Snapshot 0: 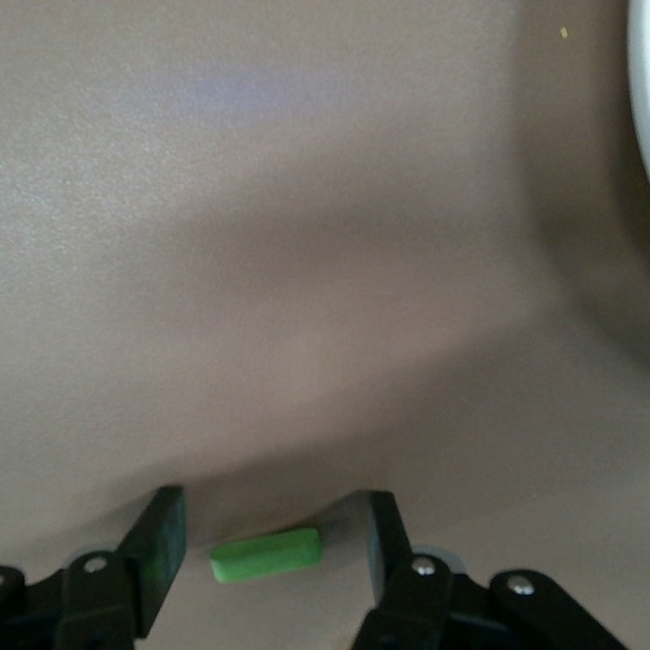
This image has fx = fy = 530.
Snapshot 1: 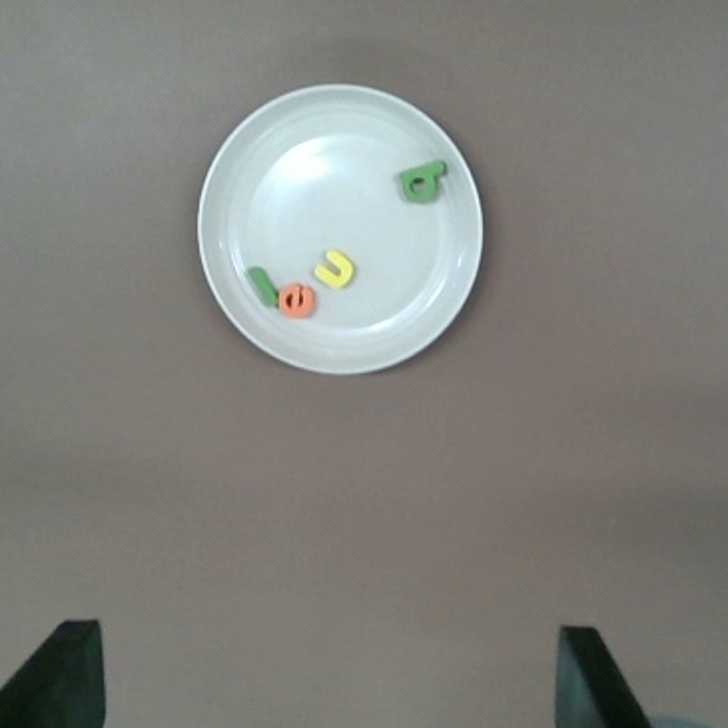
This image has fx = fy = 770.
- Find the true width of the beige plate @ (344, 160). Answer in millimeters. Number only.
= 201
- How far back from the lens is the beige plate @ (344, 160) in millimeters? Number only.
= 545
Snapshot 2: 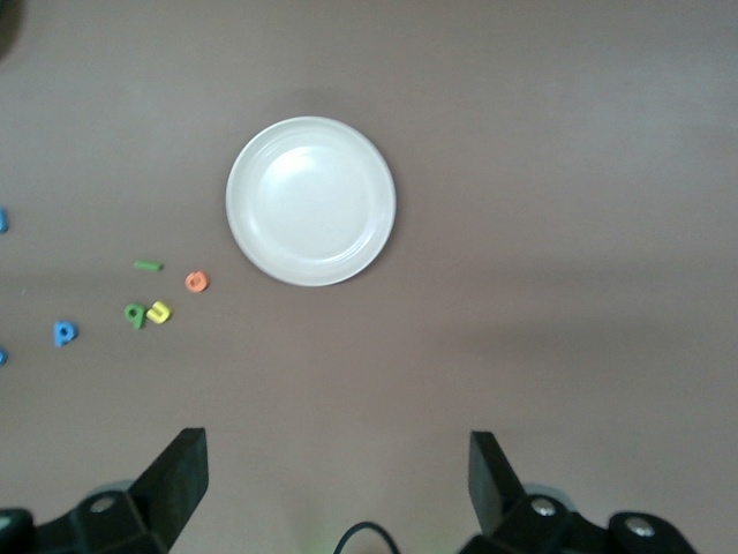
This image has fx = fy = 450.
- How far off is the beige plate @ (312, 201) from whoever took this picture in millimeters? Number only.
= 548
